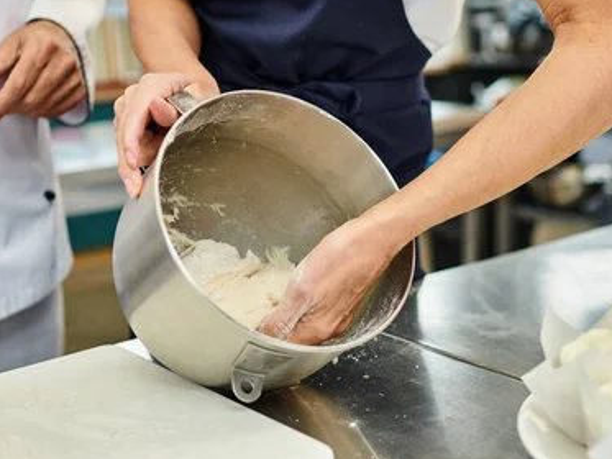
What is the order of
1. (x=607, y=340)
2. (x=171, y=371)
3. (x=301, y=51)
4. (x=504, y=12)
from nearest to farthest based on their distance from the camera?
(x=607, y=340), (x=171, y=371), (x=301, y=51), (x=504, y=12)

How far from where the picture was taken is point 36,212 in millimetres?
1463

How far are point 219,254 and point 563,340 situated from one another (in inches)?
14.4

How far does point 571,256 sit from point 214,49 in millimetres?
590

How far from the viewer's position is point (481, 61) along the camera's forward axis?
4.70 m

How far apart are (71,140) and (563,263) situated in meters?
2.09

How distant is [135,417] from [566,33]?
1.82 feet

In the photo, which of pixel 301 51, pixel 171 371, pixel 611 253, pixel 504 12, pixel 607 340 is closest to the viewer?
pixel 607 340

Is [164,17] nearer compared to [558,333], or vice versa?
[558,333]

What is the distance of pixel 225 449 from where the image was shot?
0.85m

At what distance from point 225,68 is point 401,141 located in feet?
0.82

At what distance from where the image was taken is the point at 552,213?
3.29 metres

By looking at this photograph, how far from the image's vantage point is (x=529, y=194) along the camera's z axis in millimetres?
3401

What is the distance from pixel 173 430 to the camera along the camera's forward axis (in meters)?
0.89

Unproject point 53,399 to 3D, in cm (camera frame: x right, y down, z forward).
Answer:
(-25, 17, 97)

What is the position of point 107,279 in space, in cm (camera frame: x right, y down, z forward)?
(-66, 17, 327)

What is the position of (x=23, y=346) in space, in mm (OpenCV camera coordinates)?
(-427, 178, 1485)

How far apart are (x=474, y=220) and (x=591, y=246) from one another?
6.59 feet

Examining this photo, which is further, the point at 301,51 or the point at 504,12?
the point at 504,12

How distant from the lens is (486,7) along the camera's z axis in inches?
190

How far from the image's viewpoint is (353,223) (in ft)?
2.83

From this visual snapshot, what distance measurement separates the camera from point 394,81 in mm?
1269
